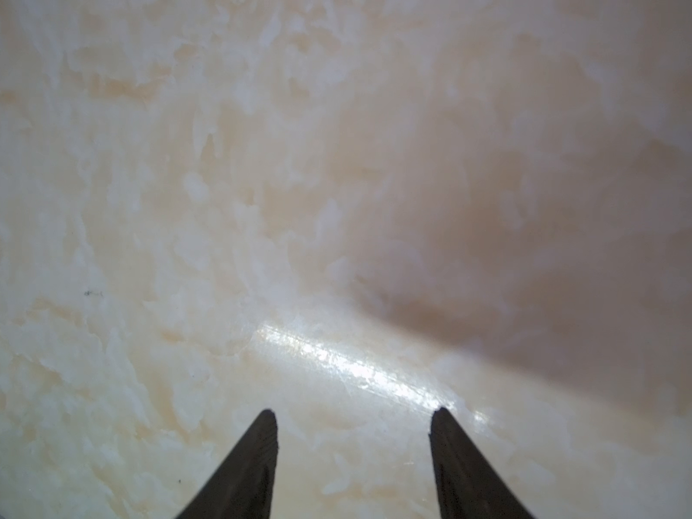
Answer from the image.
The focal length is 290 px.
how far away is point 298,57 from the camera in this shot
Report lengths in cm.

Approximately 13.0 cm.

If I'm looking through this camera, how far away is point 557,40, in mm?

Its depth is about 101 mm.

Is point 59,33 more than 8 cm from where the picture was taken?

Yes.

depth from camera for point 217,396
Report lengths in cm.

17.1 cm, roughly.

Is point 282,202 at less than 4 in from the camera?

No.

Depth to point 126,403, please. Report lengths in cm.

The depth is 19.6 cm.

